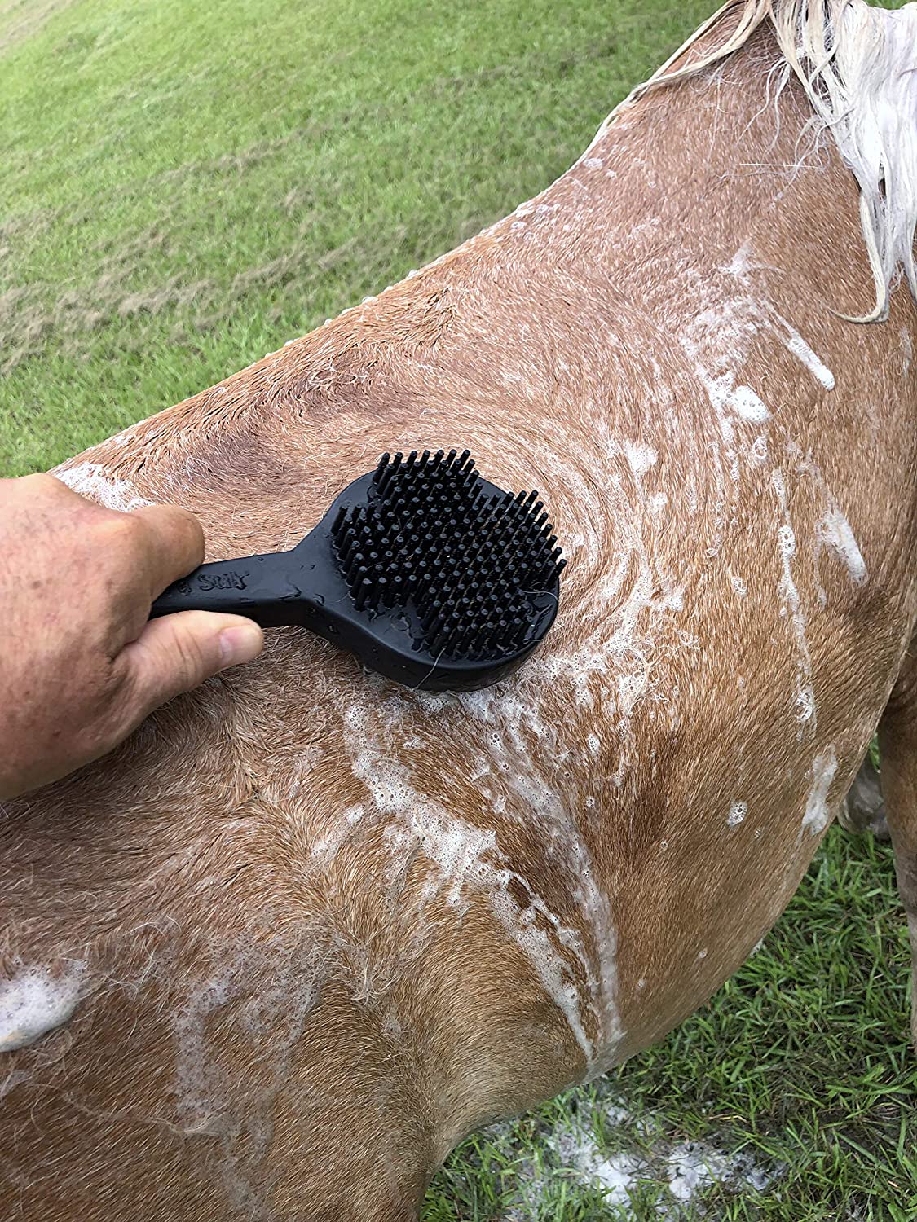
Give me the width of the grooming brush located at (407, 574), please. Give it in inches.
3.7
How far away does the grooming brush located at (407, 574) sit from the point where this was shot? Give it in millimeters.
516
